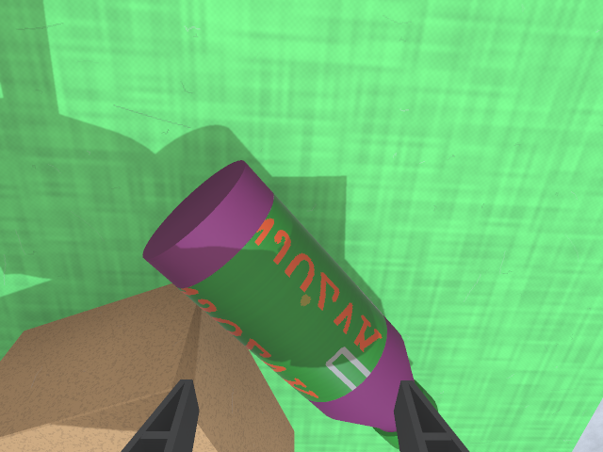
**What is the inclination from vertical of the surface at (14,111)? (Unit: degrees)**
90

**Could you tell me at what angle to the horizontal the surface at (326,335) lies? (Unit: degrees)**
26

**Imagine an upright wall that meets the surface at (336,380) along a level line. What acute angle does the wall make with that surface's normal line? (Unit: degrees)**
5

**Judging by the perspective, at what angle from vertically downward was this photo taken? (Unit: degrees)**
28

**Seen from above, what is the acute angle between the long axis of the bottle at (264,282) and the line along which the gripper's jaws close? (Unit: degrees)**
51

